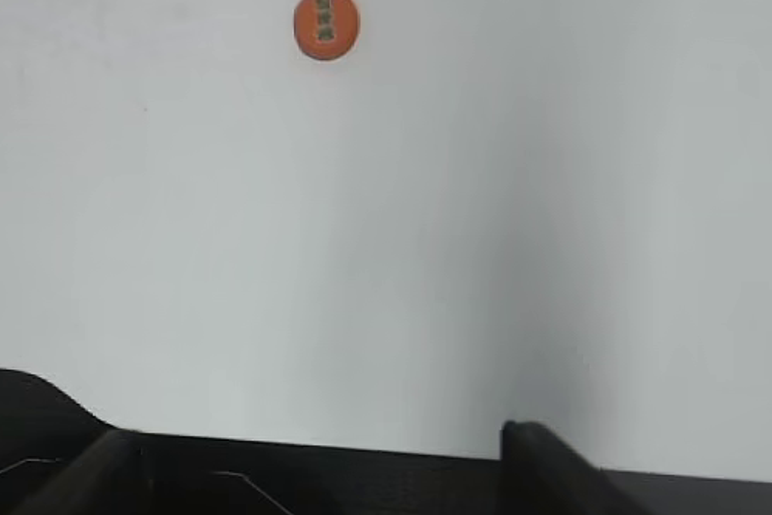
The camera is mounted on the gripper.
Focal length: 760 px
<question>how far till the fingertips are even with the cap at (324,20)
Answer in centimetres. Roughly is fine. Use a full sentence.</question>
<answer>For the fingertips to be even with the cap at (324,20), the arm must advance 26 cm.</answer>
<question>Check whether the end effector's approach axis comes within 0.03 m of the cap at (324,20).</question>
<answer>Nope.</answer>
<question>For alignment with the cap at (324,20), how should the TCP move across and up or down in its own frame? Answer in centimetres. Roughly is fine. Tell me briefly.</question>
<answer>You'd move 1 cm to the right and 6 cm up.</answer>
